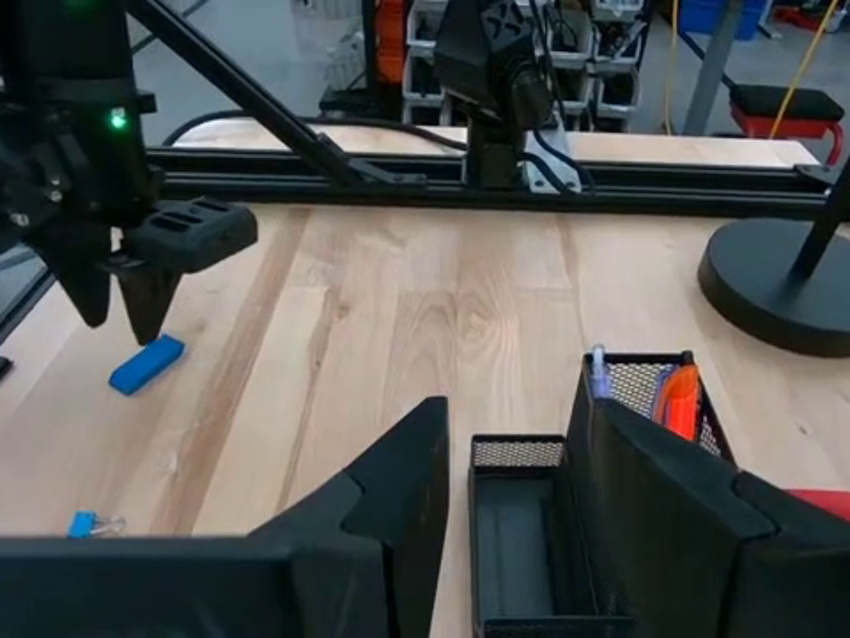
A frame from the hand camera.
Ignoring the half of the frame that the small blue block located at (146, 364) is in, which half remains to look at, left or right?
right
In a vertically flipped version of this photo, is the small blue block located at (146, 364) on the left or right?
left
